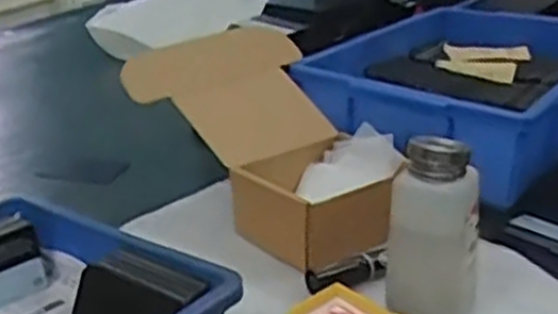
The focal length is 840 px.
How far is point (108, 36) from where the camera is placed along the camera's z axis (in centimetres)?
119.1

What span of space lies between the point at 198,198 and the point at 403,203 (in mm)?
250

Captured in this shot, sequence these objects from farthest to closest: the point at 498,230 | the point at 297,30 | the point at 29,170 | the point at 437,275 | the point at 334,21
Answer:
the point at 334,21 → the point at 297,30 → the point at 29,170 → the point at 498,230 → the point at 437,275

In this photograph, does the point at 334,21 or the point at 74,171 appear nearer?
the point at 74,171

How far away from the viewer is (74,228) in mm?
618

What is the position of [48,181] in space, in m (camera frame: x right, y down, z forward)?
(-0.230, 0.024, 0.832)

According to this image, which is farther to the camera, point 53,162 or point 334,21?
point 334,21

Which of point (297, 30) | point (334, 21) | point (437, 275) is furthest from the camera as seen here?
point (334, 21)

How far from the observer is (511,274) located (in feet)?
2.11

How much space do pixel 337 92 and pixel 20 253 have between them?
320 mm

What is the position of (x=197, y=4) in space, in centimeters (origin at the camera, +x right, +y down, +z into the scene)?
(-11.7, -21.8, 120.5)

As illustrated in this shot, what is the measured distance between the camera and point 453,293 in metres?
0.59

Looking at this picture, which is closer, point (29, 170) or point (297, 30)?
point (29, 170)

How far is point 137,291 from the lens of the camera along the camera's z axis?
1.765 feet

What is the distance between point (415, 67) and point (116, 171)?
1.213ft

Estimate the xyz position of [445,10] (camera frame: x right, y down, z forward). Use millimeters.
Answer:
(209, -184, 1065)

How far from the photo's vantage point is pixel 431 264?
1.882 ft

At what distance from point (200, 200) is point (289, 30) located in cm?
28.6

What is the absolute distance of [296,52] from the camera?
80.5cm

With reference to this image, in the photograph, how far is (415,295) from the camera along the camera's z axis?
23.04 inches

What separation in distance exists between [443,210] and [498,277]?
10.7cm

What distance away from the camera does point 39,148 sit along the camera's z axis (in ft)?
2.89

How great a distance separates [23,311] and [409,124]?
364mm
